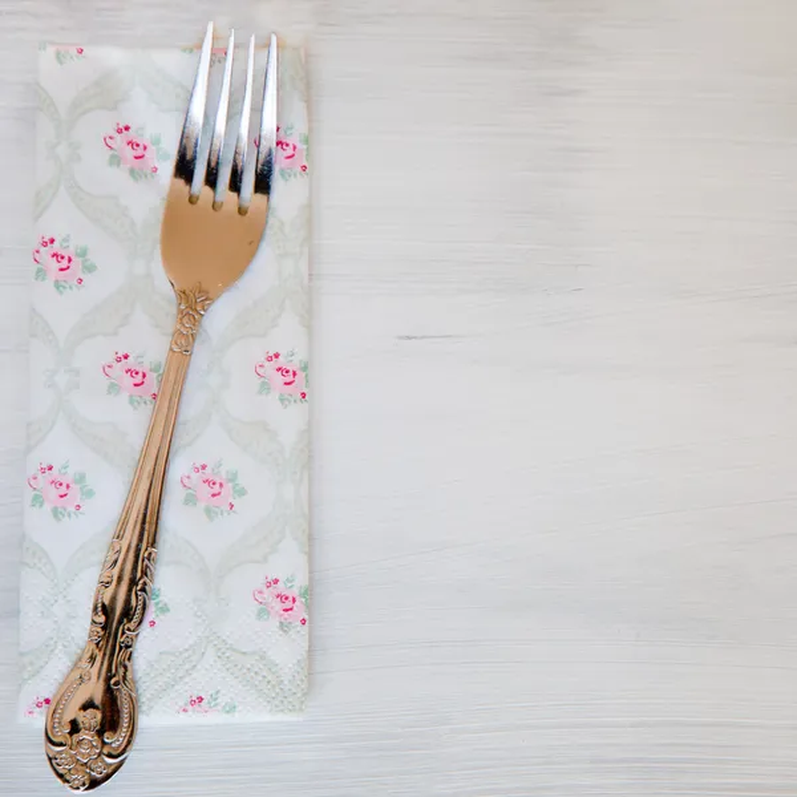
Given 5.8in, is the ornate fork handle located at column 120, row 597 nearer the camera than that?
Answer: no
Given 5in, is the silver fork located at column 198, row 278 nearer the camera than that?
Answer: no
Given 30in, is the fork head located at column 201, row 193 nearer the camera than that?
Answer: yes
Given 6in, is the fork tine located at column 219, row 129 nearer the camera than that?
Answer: no
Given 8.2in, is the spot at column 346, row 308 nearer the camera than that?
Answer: no
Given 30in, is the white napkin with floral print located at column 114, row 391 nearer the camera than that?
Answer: yes
